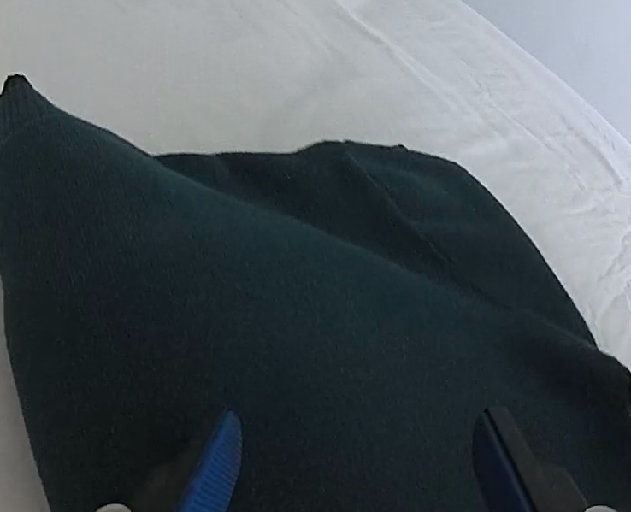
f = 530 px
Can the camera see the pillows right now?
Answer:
no
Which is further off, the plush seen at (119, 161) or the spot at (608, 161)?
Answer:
no plush in view
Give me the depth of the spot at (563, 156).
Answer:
about 446 mm
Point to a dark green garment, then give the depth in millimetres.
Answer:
(285, 371), 173 mm
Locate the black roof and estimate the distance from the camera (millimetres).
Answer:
no black roof visible
